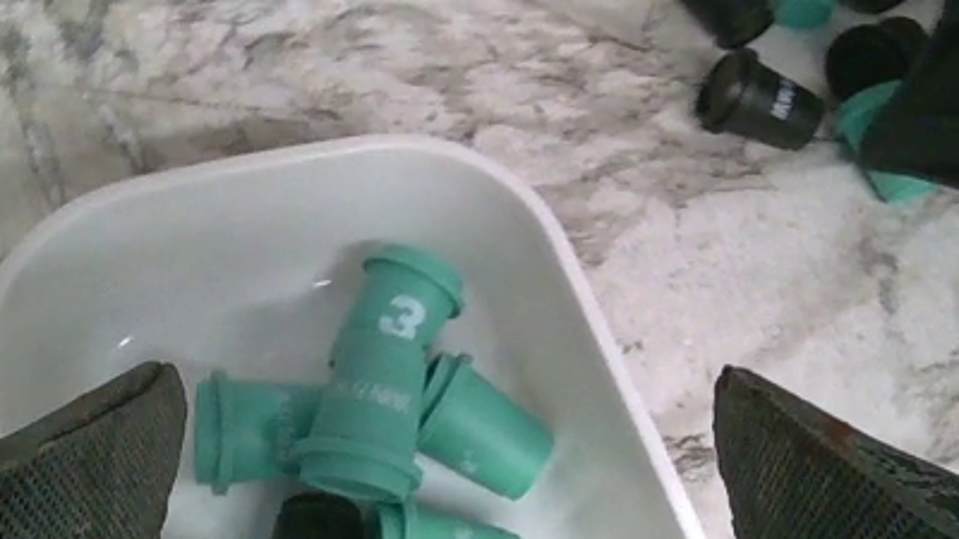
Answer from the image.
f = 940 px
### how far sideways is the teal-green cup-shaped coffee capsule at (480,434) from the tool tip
right: 1.4 cm

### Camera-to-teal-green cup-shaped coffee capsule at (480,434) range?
27.6 cm

